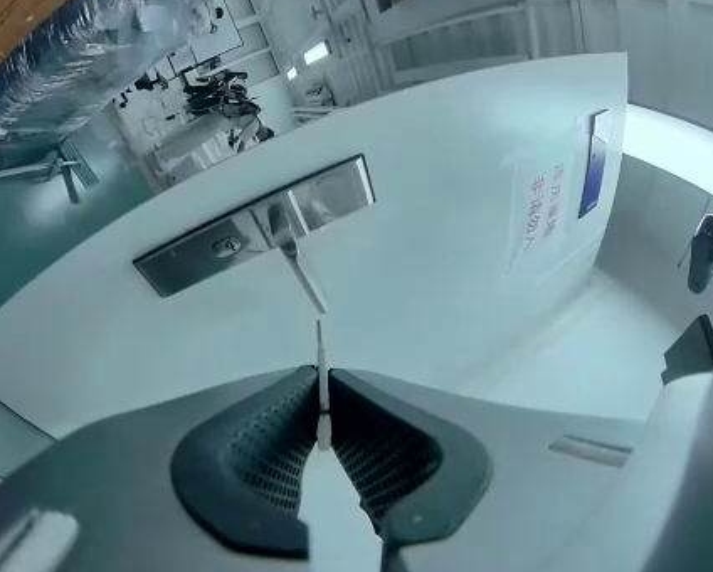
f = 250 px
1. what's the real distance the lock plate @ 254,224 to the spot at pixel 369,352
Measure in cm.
37.1 cm.
